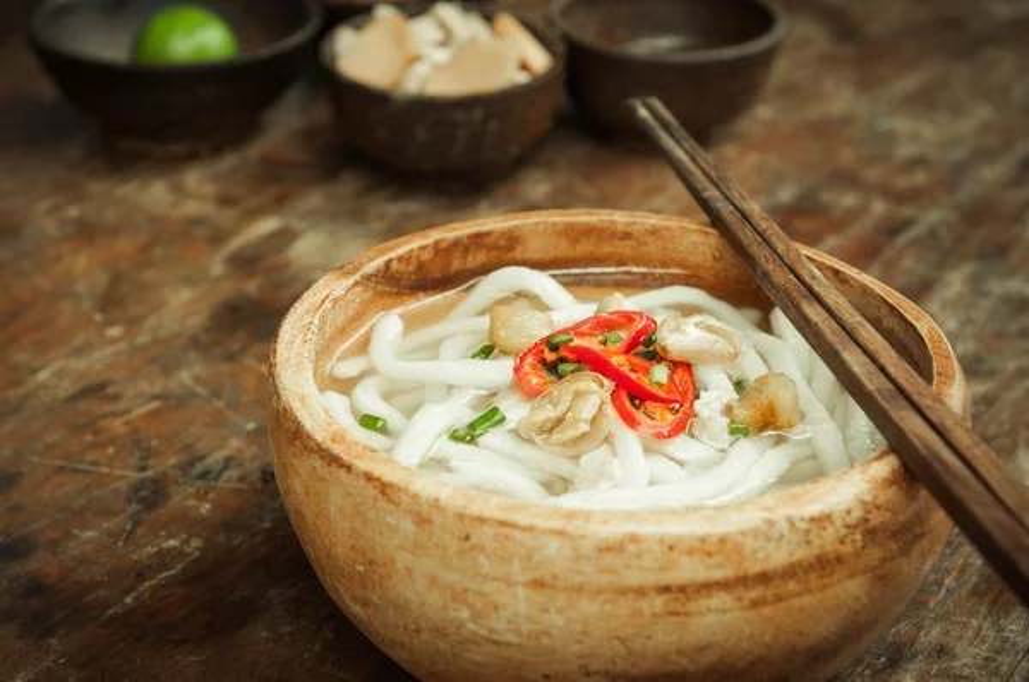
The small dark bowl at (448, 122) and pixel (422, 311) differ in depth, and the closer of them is pixel (422, 311).
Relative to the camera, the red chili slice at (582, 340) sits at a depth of 0.397 meters.
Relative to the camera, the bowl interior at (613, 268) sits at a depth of 0.444 meters.
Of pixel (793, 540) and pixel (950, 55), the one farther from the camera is pixel (950, 55).
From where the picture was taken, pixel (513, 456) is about 0.380 meters away.
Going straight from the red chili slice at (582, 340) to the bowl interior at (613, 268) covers 0.051 meters.
